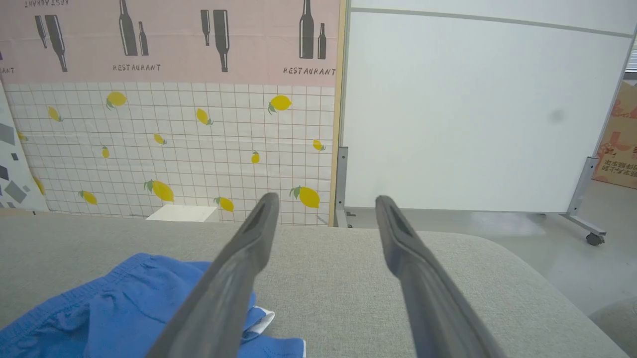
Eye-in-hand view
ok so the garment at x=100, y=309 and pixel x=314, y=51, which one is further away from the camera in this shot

Pixel x=314, y=51 is more distant.

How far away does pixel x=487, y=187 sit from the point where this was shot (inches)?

About 42.9 inches.

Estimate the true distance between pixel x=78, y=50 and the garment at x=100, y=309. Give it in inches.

~41.2 inches

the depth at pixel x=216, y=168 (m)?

It's about 0.931 meters away.

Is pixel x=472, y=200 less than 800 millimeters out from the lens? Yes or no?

no

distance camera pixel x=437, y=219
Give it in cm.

Estimated at 117.2 centimeters.

